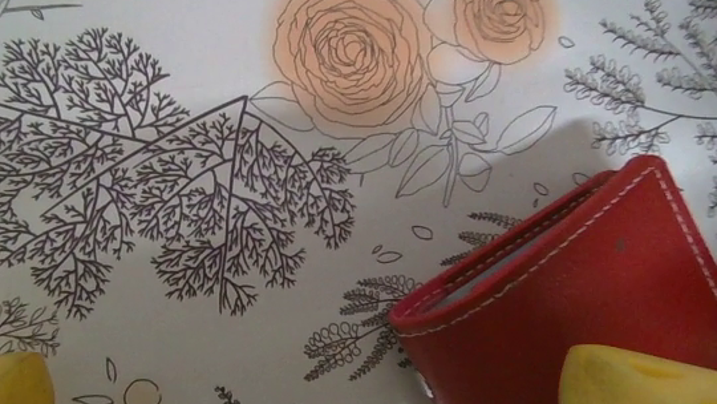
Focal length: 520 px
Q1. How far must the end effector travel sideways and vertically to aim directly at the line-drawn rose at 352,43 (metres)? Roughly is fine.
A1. 0.01 meters to the right, 0.05 meters up

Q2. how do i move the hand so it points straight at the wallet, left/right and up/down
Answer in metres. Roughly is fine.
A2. 0.06 meters to the right, 0.01 meters up

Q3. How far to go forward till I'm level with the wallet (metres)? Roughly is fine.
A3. 0.02 meters

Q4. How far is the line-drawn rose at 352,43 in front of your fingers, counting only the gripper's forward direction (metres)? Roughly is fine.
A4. 0.06 meters

